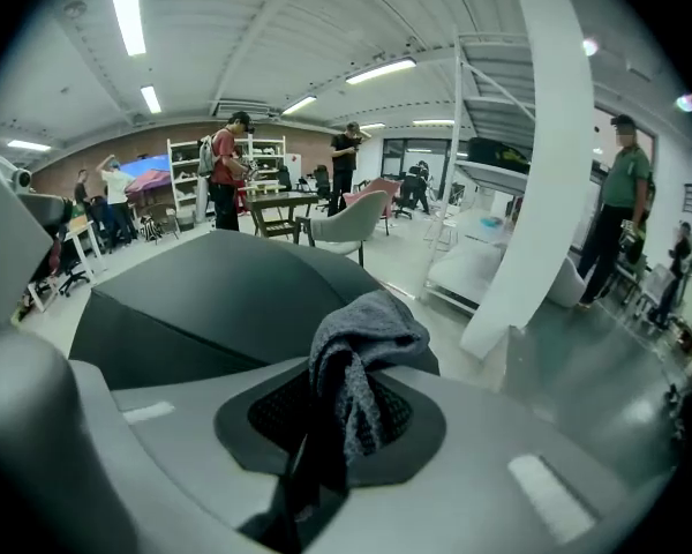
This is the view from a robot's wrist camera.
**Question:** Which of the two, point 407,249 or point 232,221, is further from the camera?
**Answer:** point 407,249

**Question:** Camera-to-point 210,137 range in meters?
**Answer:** 1.10 m

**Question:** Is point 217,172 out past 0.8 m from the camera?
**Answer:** yes

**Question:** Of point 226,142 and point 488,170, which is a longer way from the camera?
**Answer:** point 226,142

